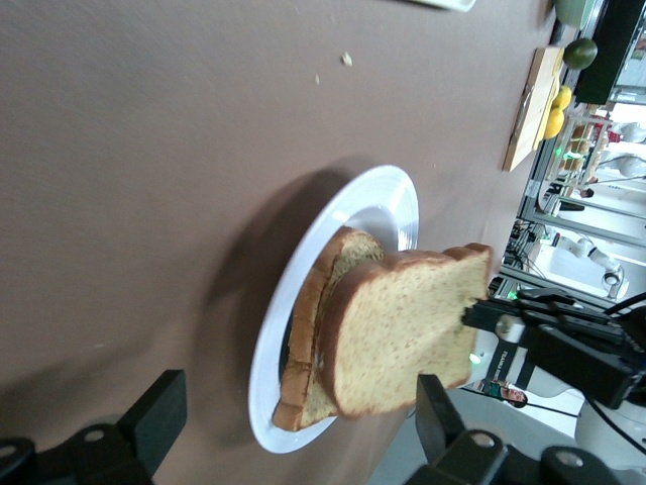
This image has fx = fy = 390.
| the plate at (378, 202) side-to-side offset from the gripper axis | 4.7 cm right |
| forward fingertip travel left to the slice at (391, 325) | 11.0 cm |
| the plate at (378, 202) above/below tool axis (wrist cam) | 8.3 cm up |
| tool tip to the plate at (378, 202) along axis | 11.9 cm |
